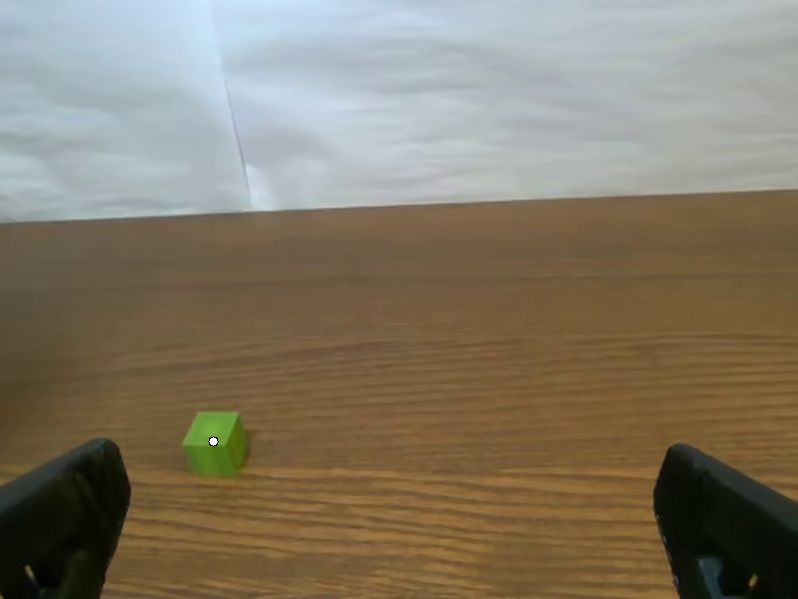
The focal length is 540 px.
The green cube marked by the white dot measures 37 millimetres across.
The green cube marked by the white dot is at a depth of 308 millimetres.
